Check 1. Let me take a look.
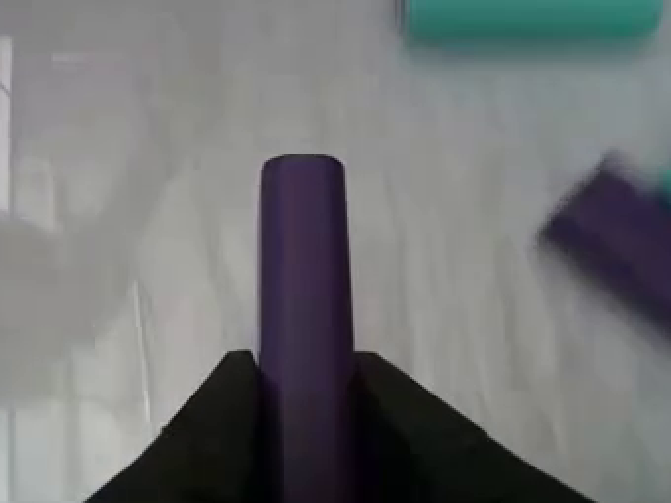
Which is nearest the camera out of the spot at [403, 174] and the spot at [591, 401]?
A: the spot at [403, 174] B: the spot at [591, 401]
B: the spot at [591, 401]
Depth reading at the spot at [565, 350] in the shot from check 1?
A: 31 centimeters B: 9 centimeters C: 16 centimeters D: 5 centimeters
C: 16 centimeters
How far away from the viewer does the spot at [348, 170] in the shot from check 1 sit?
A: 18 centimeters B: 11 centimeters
A: 18 centimeters
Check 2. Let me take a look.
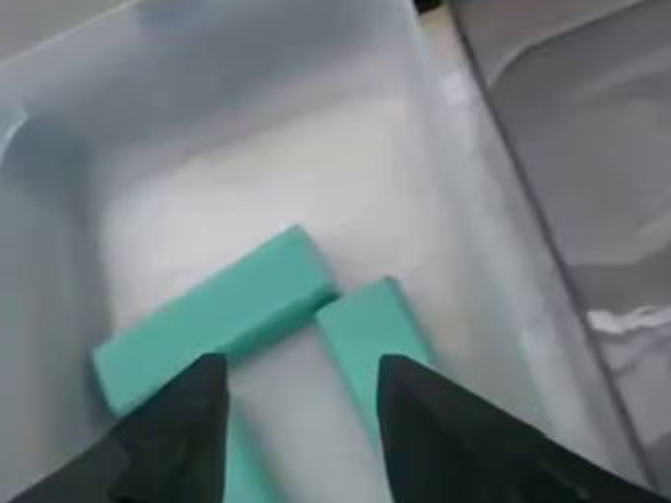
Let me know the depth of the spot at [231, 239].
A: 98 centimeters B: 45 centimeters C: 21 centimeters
C: 21 centimeters
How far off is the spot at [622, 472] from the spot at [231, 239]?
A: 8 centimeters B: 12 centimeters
B: 12 centimeters
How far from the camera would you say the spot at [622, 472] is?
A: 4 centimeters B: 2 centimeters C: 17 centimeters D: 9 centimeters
C: 17 centimeters
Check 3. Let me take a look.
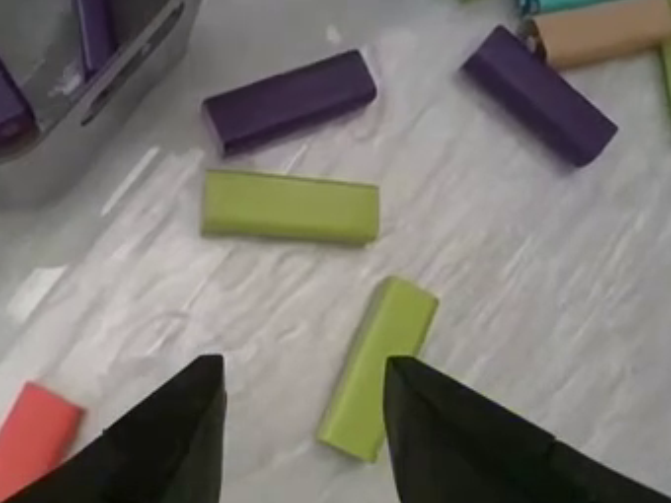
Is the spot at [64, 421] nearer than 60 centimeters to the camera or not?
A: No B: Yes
B: Yes
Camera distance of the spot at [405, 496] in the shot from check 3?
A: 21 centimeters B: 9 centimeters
B: 9 centimeters
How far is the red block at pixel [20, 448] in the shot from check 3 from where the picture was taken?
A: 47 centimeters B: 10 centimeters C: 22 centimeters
C: 22 centimeters
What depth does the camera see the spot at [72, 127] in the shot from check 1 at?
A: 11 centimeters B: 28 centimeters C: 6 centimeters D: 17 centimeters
D: 17 centimeters
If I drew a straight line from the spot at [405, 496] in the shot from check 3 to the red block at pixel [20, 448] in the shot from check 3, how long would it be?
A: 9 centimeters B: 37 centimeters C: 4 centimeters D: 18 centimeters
D: 18 centimeters
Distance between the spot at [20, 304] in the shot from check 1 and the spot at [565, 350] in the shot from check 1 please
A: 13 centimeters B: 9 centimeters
A: 13 centimeters
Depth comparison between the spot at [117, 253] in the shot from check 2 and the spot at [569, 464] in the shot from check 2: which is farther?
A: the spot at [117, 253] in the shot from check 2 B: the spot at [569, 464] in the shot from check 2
A: the spot at [117, 253] in the shot from check 2
